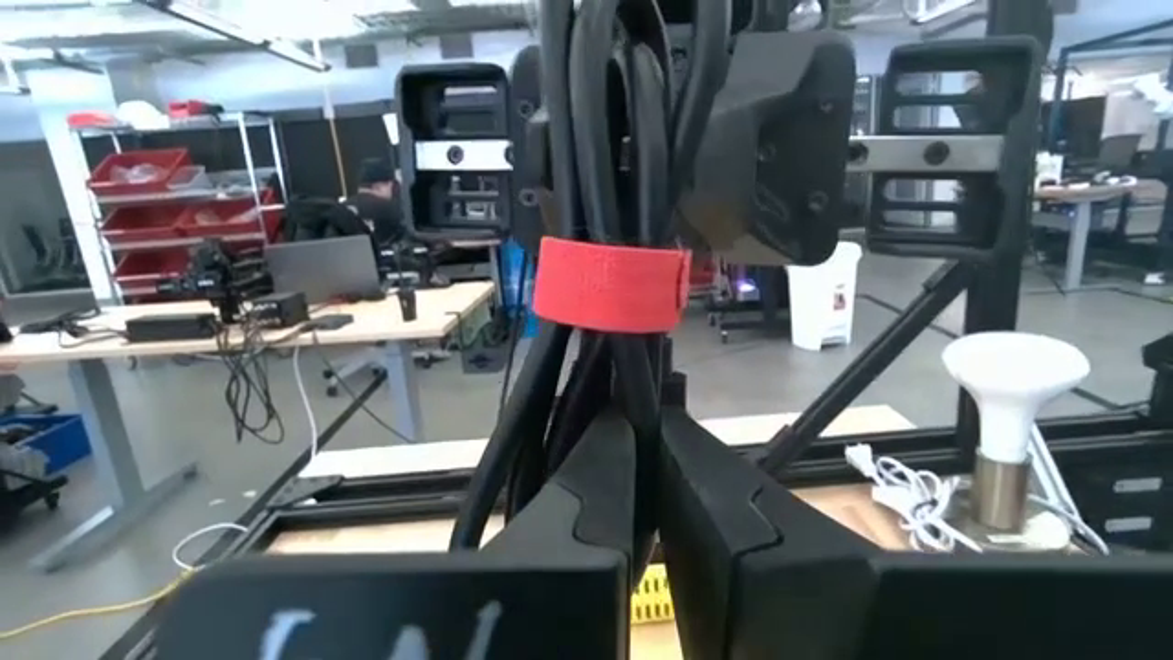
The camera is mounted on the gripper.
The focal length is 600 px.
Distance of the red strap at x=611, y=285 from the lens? 91 mm.
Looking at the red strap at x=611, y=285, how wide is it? 13 mm.
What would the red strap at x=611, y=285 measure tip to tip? 24 mm.
